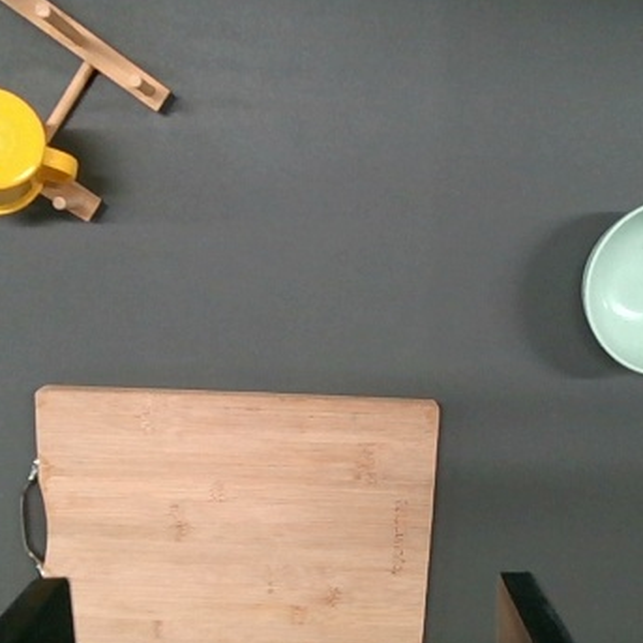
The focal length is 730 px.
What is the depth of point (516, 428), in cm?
61.1
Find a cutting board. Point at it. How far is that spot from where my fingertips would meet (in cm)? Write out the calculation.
Where the fingertips would meet: at (288, 622), depth ≈ 16.4 cm
Cutting board: at (229, 525), depth ≈ 61.3 cm
Ahead = object depth - fingertip depth = 61.3 - 16.4 = 44.9 cm
Right of the fingertips ≈ -7.7 cm
Down from the fingertips ≈ 8.8 cm
Distance = √(ahead² + right² + down²) = √(44.9² + (-7.7)² + 8.8²) = 46.4 cm
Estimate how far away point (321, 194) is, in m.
0.573
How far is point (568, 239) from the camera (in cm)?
58.1
